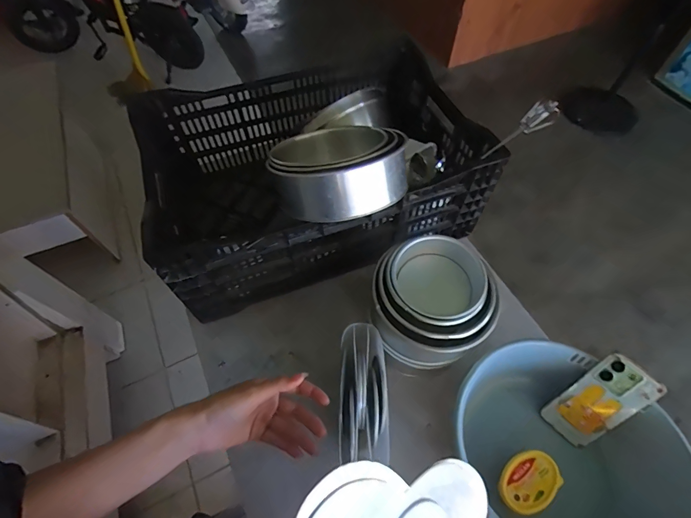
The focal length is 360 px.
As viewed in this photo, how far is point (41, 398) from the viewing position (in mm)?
1032

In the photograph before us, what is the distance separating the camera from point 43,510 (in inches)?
11.59

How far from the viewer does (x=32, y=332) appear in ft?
3.38

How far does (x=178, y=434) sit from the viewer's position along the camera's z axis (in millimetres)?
338

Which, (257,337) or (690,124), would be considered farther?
(690,124)

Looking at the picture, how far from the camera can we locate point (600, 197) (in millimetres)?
1619

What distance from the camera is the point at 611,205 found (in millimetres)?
1589

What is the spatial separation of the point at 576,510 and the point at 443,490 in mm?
361

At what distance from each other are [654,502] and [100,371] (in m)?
1.48

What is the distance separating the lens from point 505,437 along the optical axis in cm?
60.4

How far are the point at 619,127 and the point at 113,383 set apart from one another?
2738 mm

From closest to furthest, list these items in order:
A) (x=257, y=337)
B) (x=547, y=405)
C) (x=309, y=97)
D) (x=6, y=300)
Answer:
(x=547, y=405) → (x=257, y=337) → (x=309, y=97) → (x=6, y=300)

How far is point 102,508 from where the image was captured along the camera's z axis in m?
0.32

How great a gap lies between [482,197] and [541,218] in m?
1.23

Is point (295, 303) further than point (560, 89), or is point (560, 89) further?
point (560, 89)

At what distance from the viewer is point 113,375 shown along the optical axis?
4.225 ft

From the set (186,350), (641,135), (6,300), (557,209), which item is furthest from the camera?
(641,135)

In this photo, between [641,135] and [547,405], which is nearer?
[547,405]

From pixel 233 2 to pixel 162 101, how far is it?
2.13 metres

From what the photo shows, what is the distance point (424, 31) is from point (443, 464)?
245.9 centimetres

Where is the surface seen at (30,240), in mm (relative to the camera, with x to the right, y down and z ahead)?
(-1059, -63, 1223)

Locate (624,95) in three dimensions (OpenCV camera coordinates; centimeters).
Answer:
(154.9, -90.6, 202.3)

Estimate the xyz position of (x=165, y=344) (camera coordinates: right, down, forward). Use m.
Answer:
(-0.679, 0.324, 1.374)
